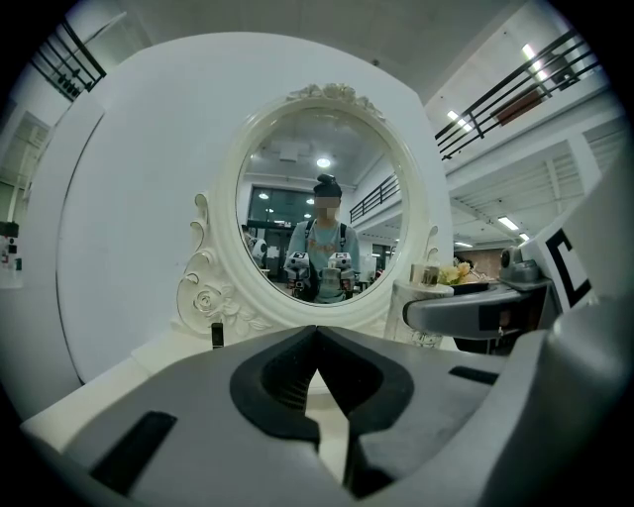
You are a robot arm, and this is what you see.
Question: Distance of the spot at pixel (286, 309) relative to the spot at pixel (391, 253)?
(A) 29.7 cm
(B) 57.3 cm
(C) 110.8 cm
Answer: A

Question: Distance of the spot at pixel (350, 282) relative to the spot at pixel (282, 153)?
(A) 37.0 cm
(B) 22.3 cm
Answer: A

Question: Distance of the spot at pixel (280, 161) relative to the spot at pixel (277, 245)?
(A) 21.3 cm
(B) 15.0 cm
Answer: A

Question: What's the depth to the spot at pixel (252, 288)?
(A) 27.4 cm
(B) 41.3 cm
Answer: A

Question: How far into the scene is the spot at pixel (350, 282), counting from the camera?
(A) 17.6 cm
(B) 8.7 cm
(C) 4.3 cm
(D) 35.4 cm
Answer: D

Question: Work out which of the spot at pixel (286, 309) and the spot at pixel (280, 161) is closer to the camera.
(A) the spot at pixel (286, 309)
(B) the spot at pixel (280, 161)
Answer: A

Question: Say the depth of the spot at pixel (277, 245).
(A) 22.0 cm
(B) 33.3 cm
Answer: B

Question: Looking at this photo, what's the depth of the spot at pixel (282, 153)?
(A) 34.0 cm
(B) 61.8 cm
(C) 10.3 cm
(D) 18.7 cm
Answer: A

